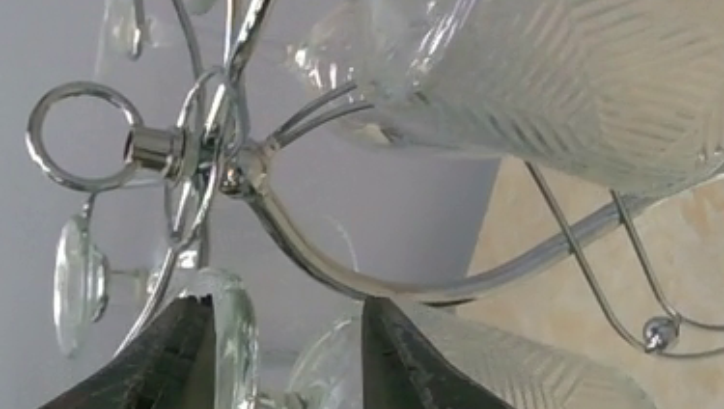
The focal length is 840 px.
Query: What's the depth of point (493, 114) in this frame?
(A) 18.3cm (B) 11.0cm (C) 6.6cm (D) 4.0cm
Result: (A) 18.3cm
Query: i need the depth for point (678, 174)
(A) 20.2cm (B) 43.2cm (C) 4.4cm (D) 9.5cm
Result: (A) 20.2cm
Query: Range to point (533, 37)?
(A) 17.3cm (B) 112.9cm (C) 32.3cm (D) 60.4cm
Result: (A) 17.3cm
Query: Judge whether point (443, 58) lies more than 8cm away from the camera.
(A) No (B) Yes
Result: (B) Yes
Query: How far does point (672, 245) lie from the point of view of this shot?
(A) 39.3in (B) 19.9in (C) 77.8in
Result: (B) 19.9in
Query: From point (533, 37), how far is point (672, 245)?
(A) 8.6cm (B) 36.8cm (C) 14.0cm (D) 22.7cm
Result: (B) 36.8cm
